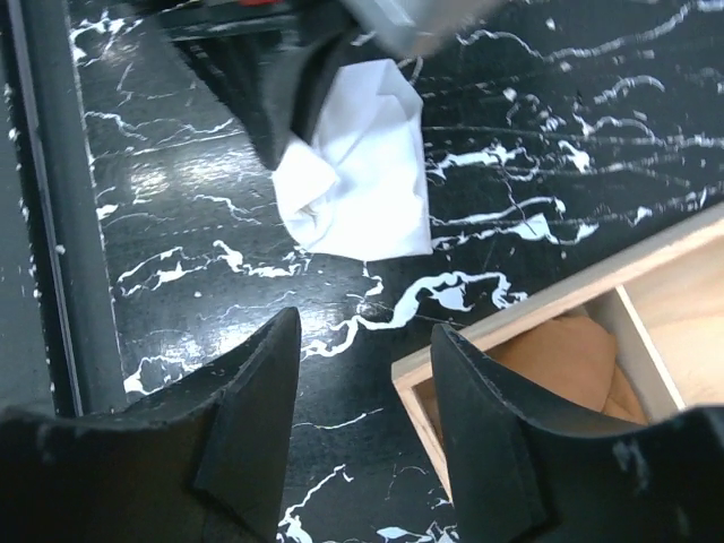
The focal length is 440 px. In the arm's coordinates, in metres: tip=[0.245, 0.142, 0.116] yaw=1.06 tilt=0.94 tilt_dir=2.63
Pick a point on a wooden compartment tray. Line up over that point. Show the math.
Wooden compartment tray: at (509, 321)
Going straight down, the gripper lands at: (365, 323)
Offset right in the image ~ 0.068 m
Offset up in the image ~ 0.001 m
Image right, in the arm's axes = (cos(yaw), sin(yaw)) = (cos(1.06), sin(1.06)) = (0.489, 0.872)
Image up, in the arm's axes = (-sin(yaw), cos(yaw)) = (-0.872, 0.489)
Move = offset right * image right + offset up * image up = 0.068 * (0.489, 0.872) + 0.001 * (-0.872, 0.489) = (0.032, 0.060) m
New position = tip + move = (0.245, 0.142) + (0.032, 0.060) = (0.277, 0.202) m
Distance to move = sqrt(0.032**2 + 0.060**2) = 0.068 m
Lined up to begin with (within 0.02 m)? 0.068 >= 0.02, so no
